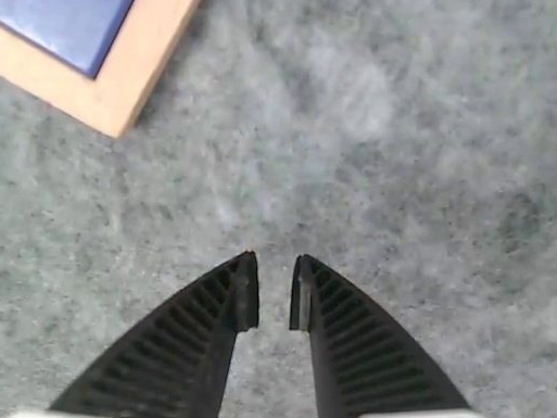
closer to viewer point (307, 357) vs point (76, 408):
Point (76, 408)
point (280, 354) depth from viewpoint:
14.6 cm
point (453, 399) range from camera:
8.3 cm
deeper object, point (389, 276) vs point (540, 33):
Point (389, 276)
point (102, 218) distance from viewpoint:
13.0 cm
